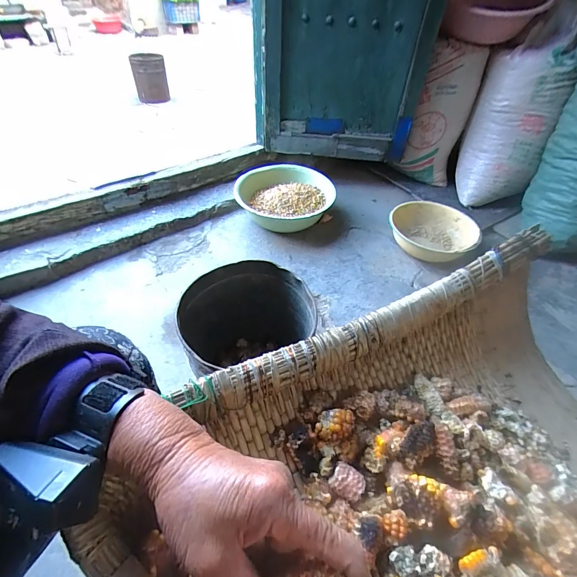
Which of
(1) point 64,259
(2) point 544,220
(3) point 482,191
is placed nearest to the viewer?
(1) point 64,259

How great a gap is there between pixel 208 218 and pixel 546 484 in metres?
1.092

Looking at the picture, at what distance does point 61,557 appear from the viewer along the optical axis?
1.807 feet

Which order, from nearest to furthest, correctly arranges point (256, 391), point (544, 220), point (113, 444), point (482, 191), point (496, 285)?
point (113, 444), point (256, 391), point (496, 285), point (544, 220), point (482, 191)

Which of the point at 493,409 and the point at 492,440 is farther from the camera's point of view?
the point at 493,409

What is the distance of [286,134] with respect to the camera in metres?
1.233

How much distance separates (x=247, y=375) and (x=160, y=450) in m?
0.132

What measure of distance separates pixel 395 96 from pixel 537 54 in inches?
16.23

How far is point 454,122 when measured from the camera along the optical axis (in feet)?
3.934

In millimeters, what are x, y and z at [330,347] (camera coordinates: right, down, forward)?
(46, 65, 362)

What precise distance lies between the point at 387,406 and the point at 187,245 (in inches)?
35.18

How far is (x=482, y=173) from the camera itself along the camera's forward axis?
47.95 inches

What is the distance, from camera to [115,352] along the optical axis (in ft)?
0.870

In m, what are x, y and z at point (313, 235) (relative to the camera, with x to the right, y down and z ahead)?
(0.088, -0.186, 1.159)

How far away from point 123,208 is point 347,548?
1170 mm

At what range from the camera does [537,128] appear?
1081mm

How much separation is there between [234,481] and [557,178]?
1278 mm

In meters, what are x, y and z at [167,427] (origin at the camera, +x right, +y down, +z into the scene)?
(-0.078, 0.090, 0.213)

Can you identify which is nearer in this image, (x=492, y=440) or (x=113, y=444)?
(x=113, y=444)

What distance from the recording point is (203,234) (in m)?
1.129

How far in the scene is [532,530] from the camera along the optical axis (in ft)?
0.942

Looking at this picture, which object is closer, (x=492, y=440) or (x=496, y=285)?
(x=492, y=440)

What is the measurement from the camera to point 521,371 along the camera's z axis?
0.419 m
